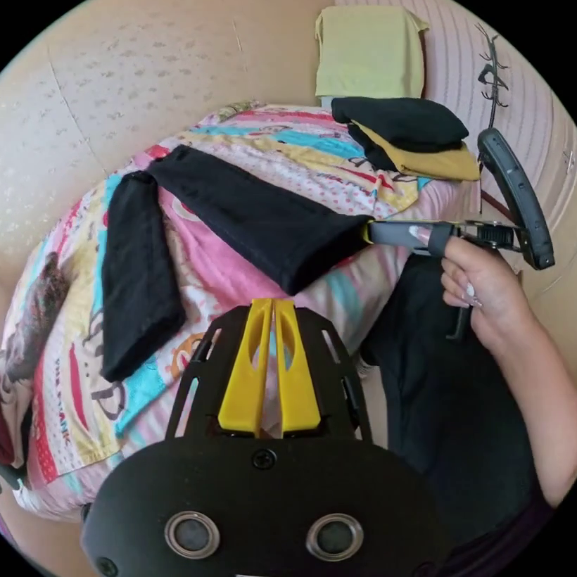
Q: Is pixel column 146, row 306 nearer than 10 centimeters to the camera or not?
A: nope
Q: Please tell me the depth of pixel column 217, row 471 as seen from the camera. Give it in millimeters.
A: 36 millimeters
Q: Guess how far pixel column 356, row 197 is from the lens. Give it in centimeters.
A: 37.9 centimeters
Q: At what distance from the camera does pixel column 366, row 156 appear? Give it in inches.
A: 19.9 inches
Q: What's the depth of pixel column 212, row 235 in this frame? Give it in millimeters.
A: 394 millimeters
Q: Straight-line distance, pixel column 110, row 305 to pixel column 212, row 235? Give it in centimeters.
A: 25.3 centimeters
